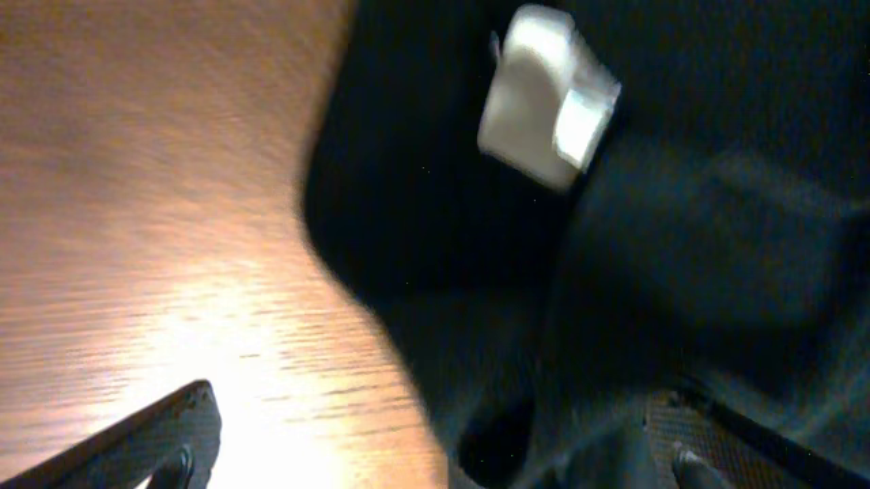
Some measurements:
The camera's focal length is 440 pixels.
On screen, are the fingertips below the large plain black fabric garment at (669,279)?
yes
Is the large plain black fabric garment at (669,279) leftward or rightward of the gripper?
right
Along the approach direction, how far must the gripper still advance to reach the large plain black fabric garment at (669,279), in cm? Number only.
4.0
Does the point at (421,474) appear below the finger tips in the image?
yes
